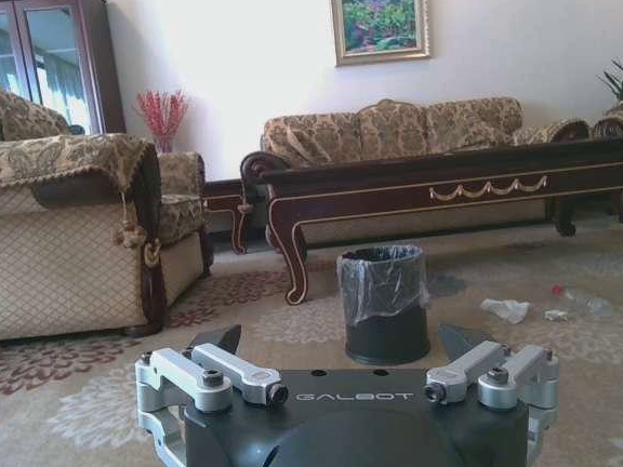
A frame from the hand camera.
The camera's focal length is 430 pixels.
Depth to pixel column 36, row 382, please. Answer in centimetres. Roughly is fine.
116
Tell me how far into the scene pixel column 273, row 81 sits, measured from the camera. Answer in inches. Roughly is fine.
139
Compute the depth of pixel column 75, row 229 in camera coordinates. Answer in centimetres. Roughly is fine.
134
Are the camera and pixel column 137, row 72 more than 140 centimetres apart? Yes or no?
Yes.
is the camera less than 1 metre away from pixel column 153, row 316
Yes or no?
No.
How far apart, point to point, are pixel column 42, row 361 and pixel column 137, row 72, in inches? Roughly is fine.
112
